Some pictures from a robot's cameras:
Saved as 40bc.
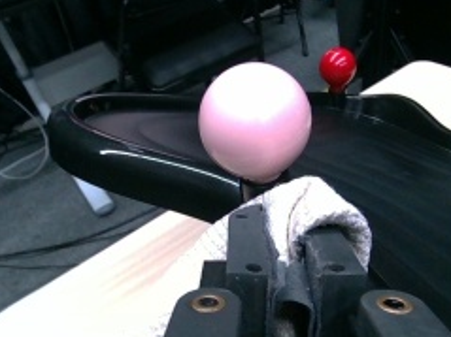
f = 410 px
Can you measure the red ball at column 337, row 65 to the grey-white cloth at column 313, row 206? 285 millimetres
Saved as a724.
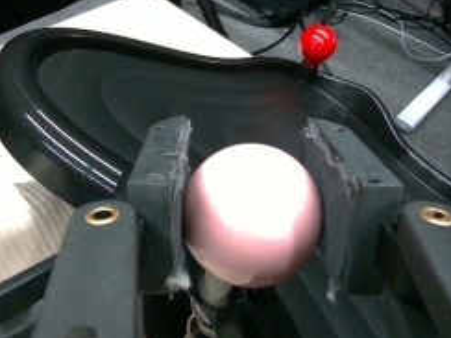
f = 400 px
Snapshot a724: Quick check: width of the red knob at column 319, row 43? 29 millimetres
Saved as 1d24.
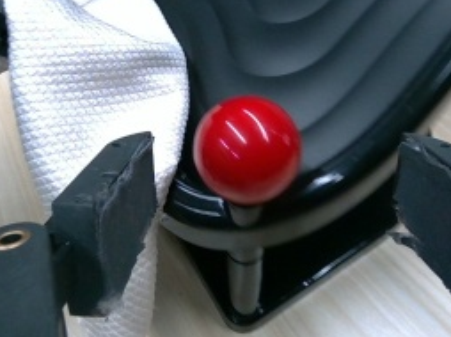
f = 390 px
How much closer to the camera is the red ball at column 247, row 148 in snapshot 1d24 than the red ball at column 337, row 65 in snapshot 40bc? 241 millimetres
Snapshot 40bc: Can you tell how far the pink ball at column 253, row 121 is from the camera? 99 millimetres
